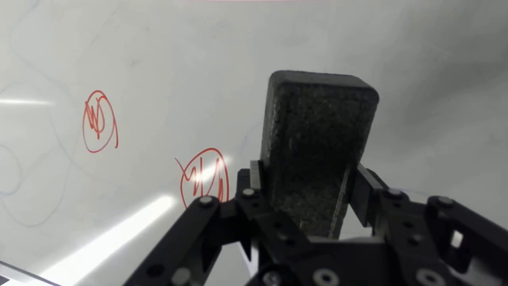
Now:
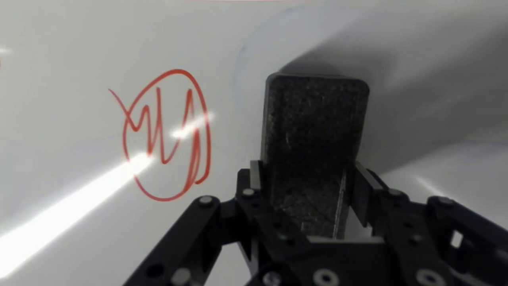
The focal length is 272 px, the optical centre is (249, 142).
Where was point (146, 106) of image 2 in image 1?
[194, 167]
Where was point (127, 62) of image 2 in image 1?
[185, 144]
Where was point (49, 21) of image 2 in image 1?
[146, 124]
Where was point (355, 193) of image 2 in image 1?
on the gripper
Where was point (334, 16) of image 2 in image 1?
hidden
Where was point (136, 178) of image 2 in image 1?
[186, 207]
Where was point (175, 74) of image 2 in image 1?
[210, 150]
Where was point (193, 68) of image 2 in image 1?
[220, 147]
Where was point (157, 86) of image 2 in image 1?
[200, 156]
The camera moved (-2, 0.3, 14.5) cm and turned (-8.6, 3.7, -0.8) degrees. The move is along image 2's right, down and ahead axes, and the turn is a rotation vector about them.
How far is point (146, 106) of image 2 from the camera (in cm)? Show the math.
Match in image 1: (194, 167)
Lens distortion: small
Corrected for the turn = (194, 167) rotated by (8.6, -3.7, 0.8) degrees = (176, 125)
Disparity in x = 176 − 146 = 30 px
Pixels from centre = 176 − 249 = -73 px
Depth = (focal length × move right − pixels from centre × move ahead) ÷ disparity = (272 × (-2) − (-73) × 14.5) ÷ 30 = (-544 − (-1058.5)) ÷ 30 = 514.5 ÷ 30 = 17.1 cm
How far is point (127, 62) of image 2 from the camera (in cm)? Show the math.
Match in image 1: (185, 144)
Lens distortion: small
Corrected for the turn = (185, 144) rotated by (8.6, -3.7, 0.8) degrees = (166, 102)
Disparity in y = 102 − 62 = 40 px
Pixels from centre = 102 − 142 = -40 px
Depth = (focal length × move down − pixels from centre × move ahead) ÷ disparity = (272 × 0.3 − (-40) × 14.5) ÷ 40 = (81.6 − (-580)) ÷ 40 = 661.6 ÷ 40 = 16.5 cm
